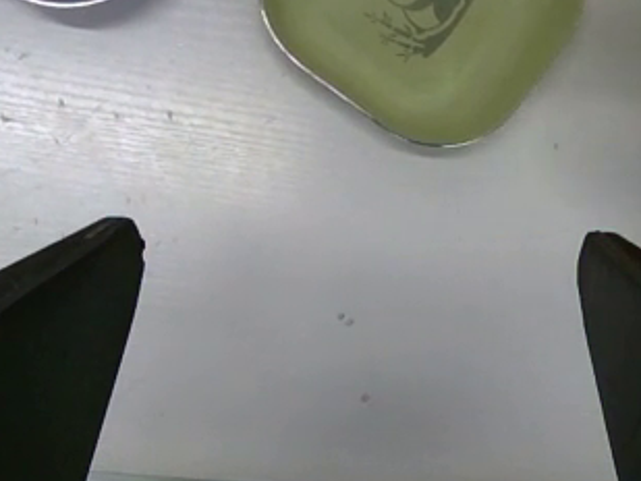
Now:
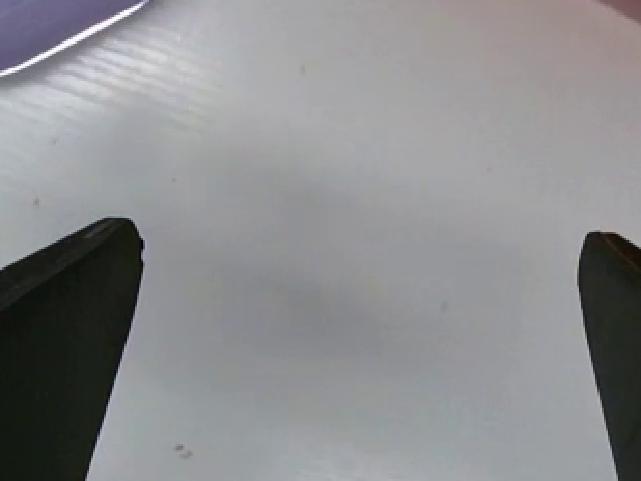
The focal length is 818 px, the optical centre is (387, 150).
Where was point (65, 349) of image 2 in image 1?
on the gripper
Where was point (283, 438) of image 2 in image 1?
[431, 295]
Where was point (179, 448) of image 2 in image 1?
[338, 318]
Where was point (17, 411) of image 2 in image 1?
on the gripper
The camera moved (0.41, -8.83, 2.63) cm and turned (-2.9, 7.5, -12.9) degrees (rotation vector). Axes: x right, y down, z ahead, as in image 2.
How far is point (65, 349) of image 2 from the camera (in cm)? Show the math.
Same point in image 1: it moves with the camera, so can't triangulate
Depth by eye: about 11.8 cm
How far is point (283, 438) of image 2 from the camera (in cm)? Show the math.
Same point in image 1: (431, 295)
Lens distortion: small
With the camera's turn undone = (431, 295) rotated by (2.9, -7.5, 12.9) degrees = (296, 248)
Disparity in y = 248 - 438 = -190 px
Pixels from centre = 248 - 150 = 98 px
Depth = (focal length * move down - pixels from centre * move ahead) / disparity = (818 * (-8.83) - 98 * 2.63) / (-190) = (-7222.94 - 257.74) / (-190) = -7480.68 / (-190) = 39.4 cm
